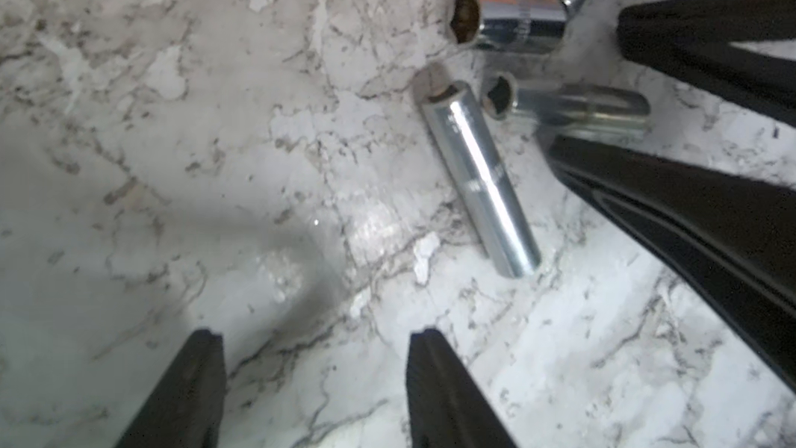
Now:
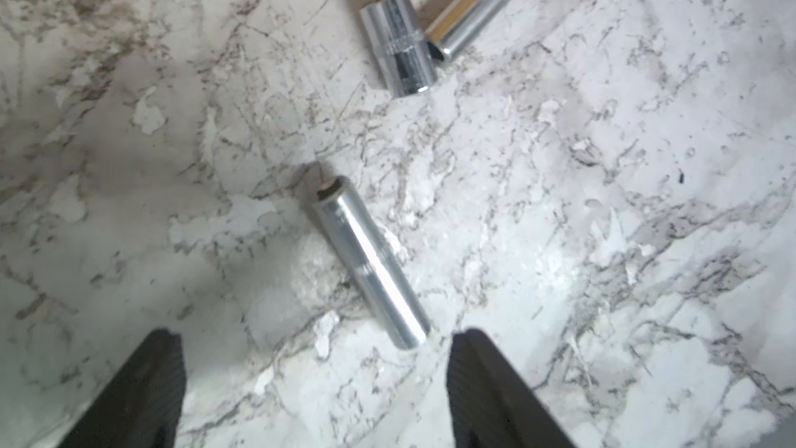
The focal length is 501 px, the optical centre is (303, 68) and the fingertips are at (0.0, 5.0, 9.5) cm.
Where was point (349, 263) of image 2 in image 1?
[458, 178]
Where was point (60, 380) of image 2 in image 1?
[147, 278]
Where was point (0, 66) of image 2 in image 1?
out of view
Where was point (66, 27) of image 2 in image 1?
out of view
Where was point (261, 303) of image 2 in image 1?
[362, 216]
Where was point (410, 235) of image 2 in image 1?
[515, 159]
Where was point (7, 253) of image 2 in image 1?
[98, 126]
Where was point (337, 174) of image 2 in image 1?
[452, 79]
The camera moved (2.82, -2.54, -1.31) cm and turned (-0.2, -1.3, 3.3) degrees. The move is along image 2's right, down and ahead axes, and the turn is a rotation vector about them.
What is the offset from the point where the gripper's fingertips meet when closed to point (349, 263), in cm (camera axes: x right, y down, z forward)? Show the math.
Same point in image 1: (458, 178)
Lens distortion: small
Corrected for the turn = (458, 178) rotated by (0.2, 1.3, -3.3) degrees = (477, 167)
Shift in x = 477 − 349 = 128 px
Pixels from centre = 477 − 303 = 174 px
Depth = (focal length × move right − pixels from centre × move ahead) ÷ shift = (501 × 2.82 − 174 × (-1.31)) ÷ 128 = (1412.82 − (-227.94)) ÷ 128 = 1640.76 ÷ 128 = 12.8 cm
Right of the camera ≈ 1.2 cm
Down from the camera ≈ 4.7 cm
From the fingertips = (right, down, depth) − fingertips = (1.2, 4.7, 12.8) − (0.0, 5.0, 9.5) = (1.2, -0.3, 3.3) cm
Is that point where the fingertips would close? no
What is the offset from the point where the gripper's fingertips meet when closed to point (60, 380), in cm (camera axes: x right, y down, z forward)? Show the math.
Same point in image 1: (147, 278)
Lens distortion: small
Corrected for the turn = (147, 278) rotated by (0.2, 1.3, -3.3) degrees = (172, 283)
Shift in x = 172 − 60 = 112 px
Pixels from centre = 172 − 303 = -131 px
Depth = (focal length × move right − pixels from centre × move ahead) ÷ shift = (501 × 2.82 − (-131) × (-1.31)) ÷ 112 = (1412.82 − 171.61) ÷ 112 = 1241.21 ÷ 112 = 11.1 cm
Right of the camera ≈ -5.4 cm
Down from the camera ≈ 6.5 cm
From the fingertips = (right, down, depth) − fingertips = (-5.4, 6.5, 11.1) − (0.0, 5.0, 9.5) = (-5.4, 1.5, 1.6) cm
Is that point where the fingertips would close? no
